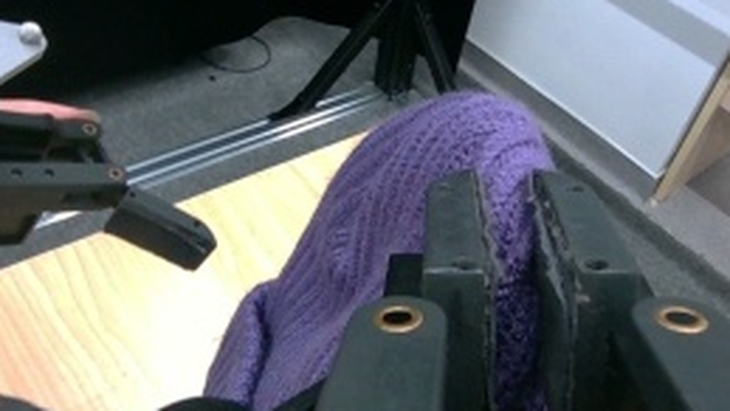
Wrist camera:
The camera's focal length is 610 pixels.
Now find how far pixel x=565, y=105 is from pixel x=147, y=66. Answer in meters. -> Somewhere around 1.084 m.
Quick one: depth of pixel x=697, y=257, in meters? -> It's roughly 1.374 m from the lens.
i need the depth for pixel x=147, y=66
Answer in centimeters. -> Its depth is about 160.1 cm.
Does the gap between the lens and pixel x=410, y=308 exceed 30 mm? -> yep
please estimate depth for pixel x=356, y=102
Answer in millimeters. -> Approximately 1674 mm.
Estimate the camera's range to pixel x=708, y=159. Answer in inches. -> Close to 61.2 in.
